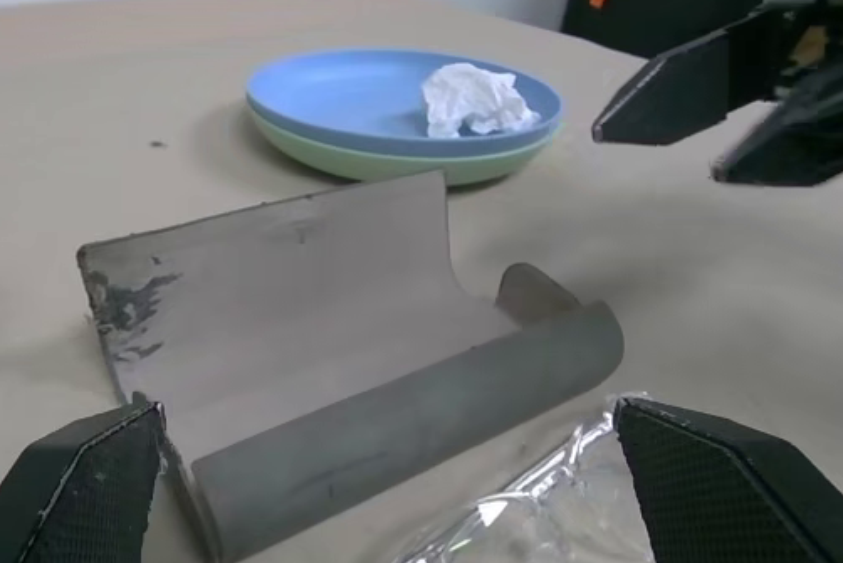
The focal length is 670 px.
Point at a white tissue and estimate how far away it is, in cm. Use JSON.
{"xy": [462, 94], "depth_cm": 37.9}
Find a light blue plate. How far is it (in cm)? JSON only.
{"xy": [351, 99], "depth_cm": 43.4}
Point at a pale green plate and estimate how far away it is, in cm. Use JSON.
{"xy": [351, 163], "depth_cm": 33.9}
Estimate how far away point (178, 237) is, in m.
0.217
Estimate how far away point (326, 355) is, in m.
0.243
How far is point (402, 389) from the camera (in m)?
0.187
